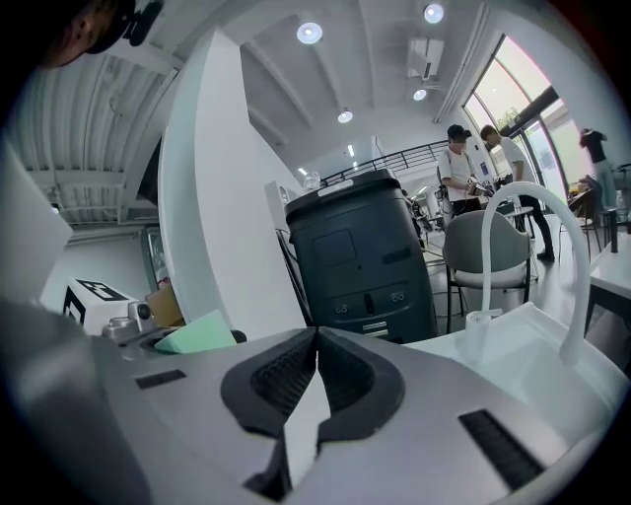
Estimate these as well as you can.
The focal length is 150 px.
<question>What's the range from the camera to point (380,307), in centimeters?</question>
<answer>54.0 cm</answer>
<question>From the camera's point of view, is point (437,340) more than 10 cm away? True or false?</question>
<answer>true</answer>
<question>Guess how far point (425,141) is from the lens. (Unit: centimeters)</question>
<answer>408.5 cm</answer>
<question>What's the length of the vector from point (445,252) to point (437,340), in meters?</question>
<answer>0.556 m</answer>
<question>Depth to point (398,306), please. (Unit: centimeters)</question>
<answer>52.4 cm</answer>
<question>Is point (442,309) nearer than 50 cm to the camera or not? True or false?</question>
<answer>false</answer>
